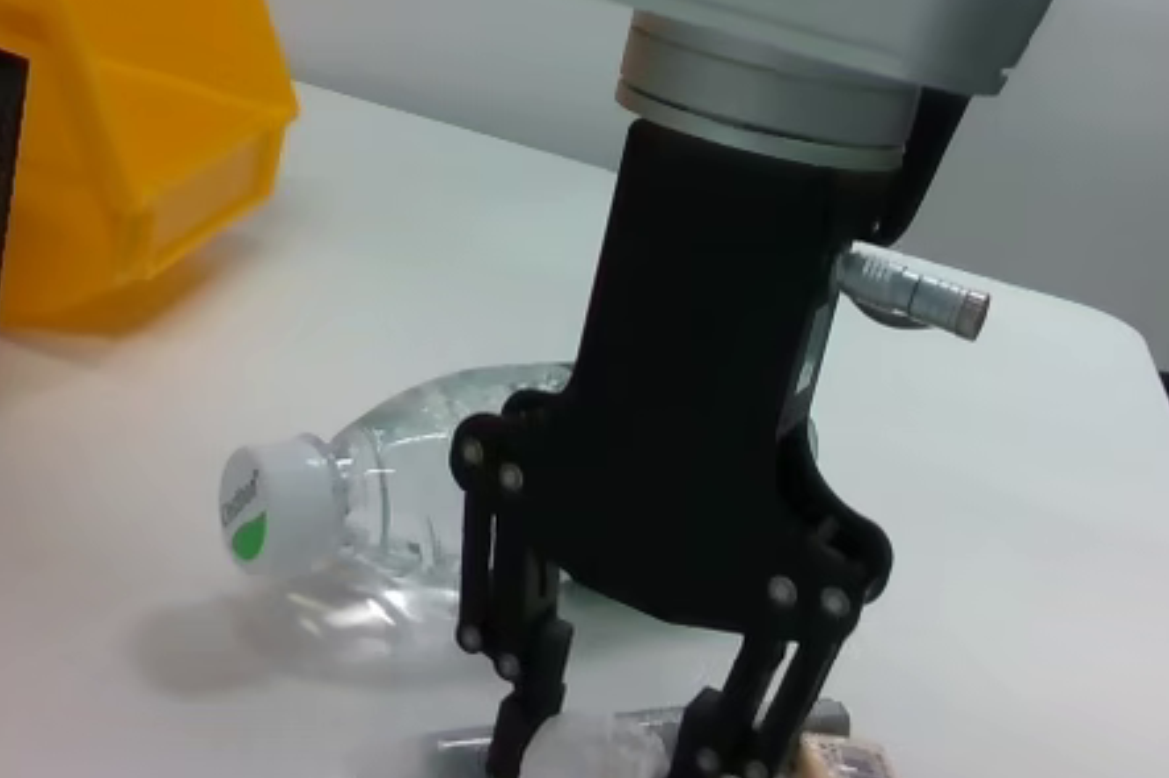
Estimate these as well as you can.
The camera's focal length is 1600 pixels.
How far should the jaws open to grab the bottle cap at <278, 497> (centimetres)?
3.1 centimetres
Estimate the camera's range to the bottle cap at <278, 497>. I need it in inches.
15.2 inches
